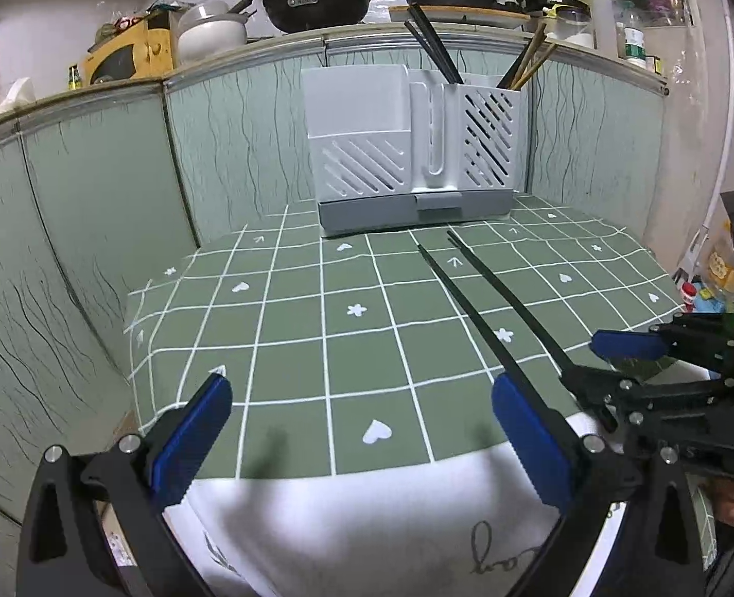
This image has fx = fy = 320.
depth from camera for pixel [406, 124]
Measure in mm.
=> 284 mm
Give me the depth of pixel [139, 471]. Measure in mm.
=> 56 mm
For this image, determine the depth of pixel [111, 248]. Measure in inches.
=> 20.1 in
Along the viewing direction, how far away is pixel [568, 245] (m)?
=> 0.301 m
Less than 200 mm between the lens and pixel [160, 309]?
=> no
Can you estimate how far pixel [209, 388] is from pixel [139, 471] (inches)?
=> 1.7 in
